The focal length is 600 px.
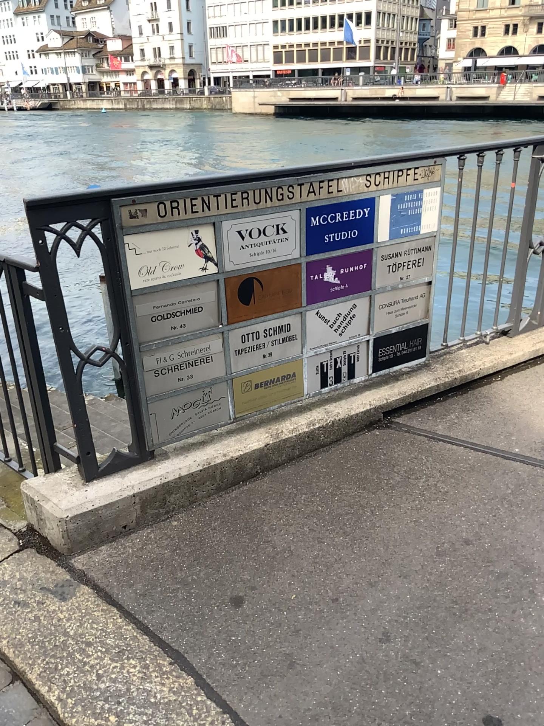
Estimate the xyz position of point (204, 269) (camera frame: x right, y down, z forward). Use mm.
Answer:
(-236, -302, 2123)

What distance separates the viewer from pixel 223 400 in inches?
92.5

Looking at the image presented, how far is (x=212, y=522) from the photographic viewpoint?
7.27ft

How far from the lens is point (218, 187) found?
2.06m

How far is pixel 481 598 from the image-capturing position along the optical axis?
1.82 meters

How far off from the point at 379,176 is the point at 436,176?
302mm

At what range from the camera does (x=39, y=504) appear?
2139 mm

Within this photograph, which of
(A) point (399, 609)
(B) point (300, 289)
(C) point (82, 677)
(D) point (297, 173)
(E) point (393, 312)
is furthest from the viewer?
(E) point (393, 312)

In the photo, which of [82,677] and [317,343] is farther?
[317,343]

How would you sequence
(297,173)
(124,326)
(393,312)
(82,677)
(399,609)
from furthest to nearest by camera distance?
(393,312), (297,173), (124,326), (399,609), (82,677)

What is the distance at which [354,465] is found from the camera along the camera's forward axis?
2461 mm

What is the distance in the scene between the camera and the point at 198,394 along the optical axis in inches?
89.9

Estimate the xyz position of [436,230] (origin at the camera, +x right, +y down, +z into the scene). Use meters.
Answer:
(0.72, -0.55, 2.62)

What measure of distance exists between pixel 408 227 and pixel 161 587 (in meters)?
1.70

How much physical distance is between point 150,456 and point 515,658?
4.50 ft

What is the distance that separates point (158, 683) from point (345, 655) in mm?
518

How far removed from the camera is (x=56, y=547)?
6.97ft

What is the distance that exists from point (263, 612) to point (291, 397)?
93 cm

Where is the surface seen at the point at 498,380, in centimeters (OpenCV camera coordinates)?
(114, 12, 302)

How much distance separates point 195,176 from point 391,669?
5.34 feet

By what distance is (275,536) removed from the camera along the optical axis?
213 cm

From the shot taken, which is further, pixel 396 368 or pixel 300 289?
pixel 396 368

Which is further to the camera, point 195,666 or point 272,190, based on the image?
point 272,190
